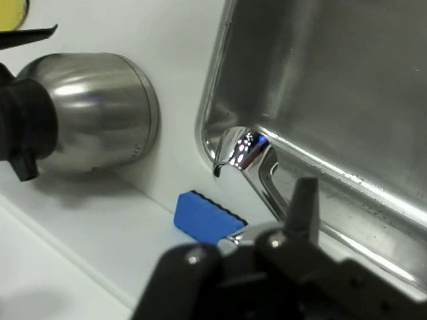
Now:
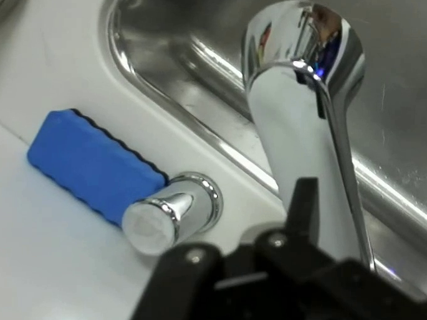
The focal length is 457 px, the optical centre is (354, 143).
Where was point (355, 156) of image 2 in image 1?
[375, 185]
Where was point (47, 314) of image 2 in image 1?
hidden
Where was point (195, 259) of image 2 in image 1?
on the gripper
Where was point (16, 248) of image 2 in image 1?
hidden
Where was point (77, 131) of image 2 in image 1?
[194, 202]
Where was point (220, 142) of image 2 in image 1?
hidden
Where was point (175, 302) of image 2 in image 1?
on the gripper
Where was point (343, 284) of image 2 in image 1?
on the gripper
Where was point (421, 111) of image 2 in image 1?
[419, 142]
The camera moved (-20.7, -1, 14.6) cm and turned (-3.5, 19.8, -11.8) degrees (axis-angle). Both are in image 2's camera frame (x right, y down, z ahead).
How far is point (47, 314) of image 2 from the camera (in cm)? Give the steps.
Match in image 1: hidden, so can't triangulate
Depth ≈ 28.3 cm
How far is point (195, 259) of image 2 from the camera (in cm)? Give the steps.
Match in image 1: it moves with the camera, so can't triangulate
Depth ≈ 10.4 cm
